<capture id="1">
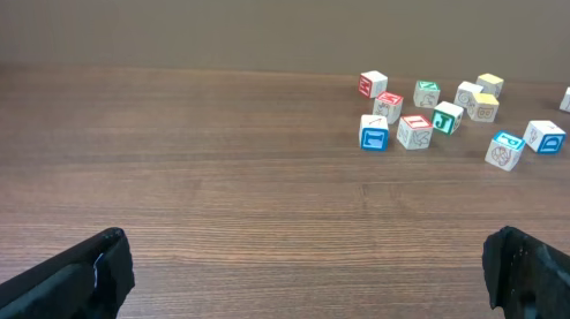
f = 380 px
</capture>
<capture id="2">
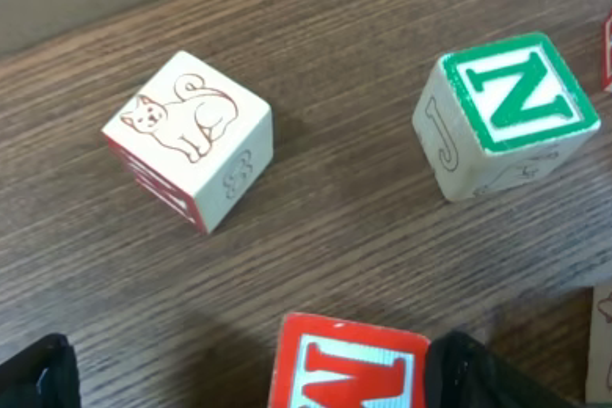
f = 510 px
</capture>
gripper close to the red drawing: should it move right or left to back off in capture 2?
Right
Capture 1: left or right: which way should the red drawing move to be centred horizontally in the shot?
Left
